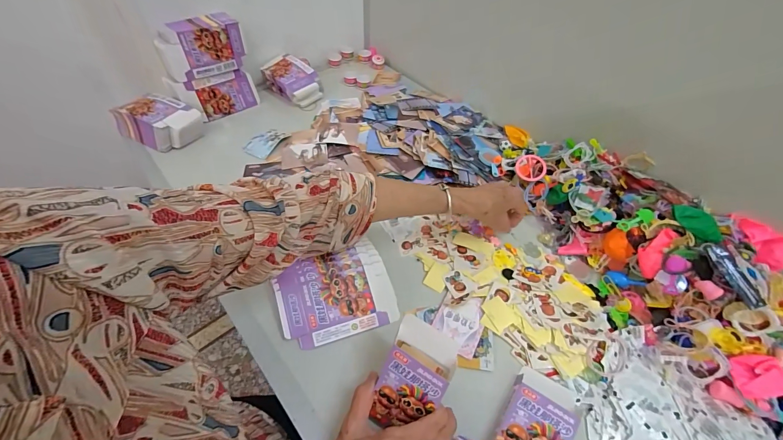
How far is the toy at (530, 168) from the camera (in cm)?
58.3
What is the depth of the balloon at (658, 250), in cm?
44.9
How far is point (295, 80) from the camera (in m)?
0.74
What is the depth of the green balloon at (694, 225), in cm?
45.2
